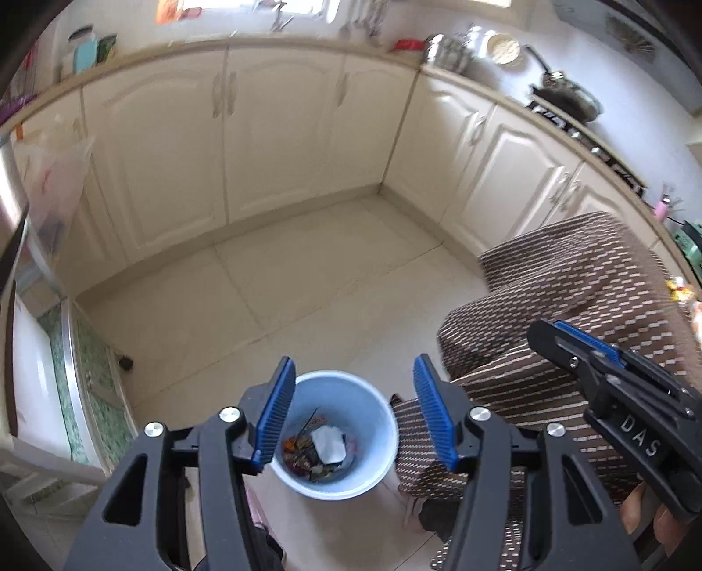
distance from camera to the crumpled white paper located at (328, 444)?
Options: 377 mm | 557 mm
557 mm
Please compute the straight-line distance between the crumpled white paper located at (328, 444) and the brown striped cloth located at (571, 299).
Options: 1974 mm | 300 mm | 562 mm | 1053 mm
562 mm
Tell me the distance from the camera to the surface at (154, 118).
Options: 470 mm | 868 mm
470 mm
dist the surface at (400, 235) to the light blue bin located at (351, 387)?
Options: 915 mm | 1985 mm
915 mm
